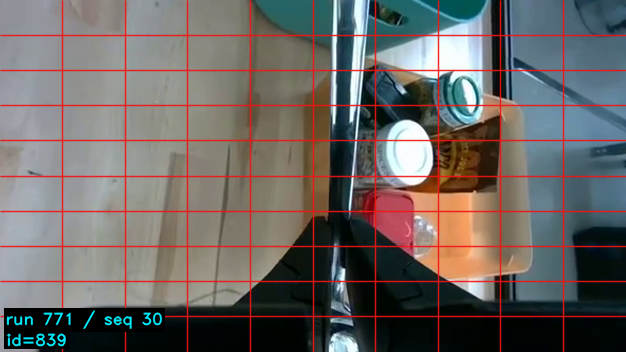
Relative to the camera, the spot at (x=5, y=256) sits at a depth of 20 cm.
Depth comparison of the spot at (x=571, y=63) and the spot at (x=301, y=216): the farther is the spot at (x=571, y=63).
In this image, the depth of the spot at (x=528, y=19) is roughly 229 cm.
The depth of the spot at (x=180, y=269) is 25 cm.
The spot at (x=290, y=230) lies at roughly 30 cm from the camera.
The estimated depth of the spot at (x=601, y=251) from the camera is 221 cm.
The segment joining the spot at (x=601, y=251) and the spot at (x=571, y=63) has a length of 136 cm.
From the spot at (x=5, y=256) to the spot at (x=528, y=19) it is 286 cm.
